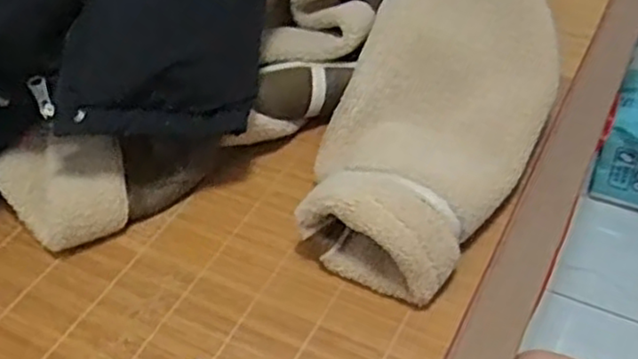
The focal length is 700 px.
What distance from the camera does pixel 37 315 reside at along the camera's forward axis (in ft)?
1.92

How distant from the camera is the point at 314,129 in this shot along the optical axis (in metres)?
0.69

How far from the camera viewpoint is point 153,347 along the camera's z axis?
0.55 m

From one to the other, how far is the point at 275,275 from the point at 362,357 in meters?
0.10

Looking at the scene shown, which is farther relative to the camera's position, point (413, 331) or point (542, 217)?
point (542, 217)

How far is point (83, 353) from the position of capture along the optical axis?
21.74 inches

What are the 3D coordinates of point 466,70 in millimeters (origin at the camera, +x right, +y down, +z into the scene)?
(142, -104, 658)

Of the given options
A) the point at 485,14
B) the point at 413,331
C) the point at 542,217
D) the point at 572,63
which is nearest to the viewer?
the point at 413,331

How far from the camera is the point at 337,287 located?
1.849 ft

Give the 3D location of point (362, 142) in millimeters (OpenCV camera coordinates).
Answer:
(40, -33, 620)

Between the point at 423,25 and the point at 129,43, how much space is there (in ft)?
0.90

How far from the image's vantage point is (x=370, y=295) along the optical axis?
0.56 metres

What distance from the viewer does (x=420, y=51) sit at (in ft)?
2.18

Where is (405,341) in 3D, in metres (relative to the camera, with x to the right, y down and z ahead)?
(0.066, 0.122, 0.522)

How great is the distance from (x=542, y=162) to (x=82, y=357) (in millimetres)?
431

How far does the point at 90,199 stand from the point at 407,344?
11.46 inches

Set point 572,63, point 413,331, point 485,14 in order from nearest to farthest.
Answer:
point 413,331 < point 485,14 < point 572,63

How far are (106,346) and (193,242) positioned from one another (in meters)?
0.11

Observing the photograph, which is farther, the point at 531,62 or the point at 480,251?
the point at 531,62

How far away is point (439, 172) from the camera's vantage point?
1.874 ft

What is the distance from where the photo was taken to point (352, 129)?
2.100 ft

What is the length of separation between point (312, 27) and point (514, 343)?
14.83 inches

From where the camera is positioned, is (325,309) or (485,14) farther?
(485,14)
